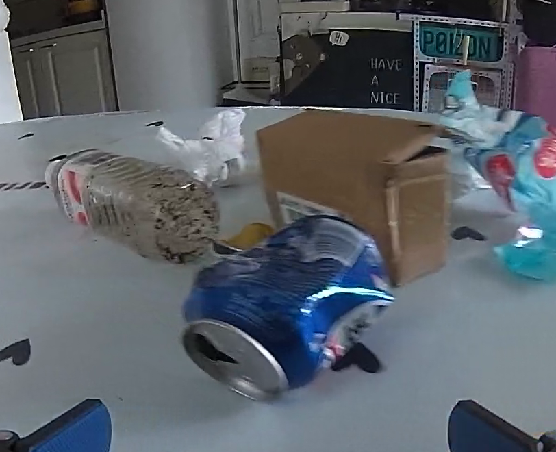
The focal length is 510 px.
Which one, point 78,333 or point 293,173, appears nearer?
point 78,333

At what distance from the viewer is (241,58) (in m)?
2.665

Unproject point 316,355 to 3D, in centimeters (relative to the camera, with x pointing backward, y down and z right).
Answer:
(-21.4, 5.5, 1.7)

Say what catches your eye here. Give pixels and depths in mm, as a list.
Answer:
- plastic bottle [137,204]: 335 mm
- brown cardboard box [357,187]: 304 mm
- pale table [7,279]: 354 mm
- turquoise snack bag [531,197]: 393 mm
- crushed blue can [288,303]: 211 mm
- crumpled white wrapper [213,142]: 486 mm

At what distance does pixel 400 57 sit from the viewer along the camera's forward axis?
6.847ft

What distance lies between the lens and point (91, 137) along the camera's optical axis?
2.412 ft

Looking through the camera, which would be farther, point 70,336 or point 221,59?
point 221,59

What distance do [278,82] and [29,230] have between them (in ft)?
6.822

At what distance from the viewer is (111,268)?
1.184ft

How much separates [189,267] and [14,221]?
23.0cm

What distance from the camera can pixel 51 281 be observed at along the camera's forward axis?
1.138ft

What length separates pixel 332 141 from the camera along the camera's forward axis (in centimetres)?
32.7

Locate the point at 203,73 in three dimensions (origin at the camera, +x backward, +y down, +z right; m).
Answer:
(-2.420, -0.753, -0.365)

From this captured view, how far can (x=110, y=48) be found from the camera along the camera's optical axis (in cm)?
234.9

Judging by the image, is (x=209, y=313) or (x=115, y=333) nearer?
(x=209, y=313)

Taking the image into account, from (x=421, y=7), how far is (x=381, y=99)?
1.549ft

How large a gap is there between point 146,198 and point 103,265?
0.071m

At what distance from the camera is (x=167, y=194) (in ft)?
1.087
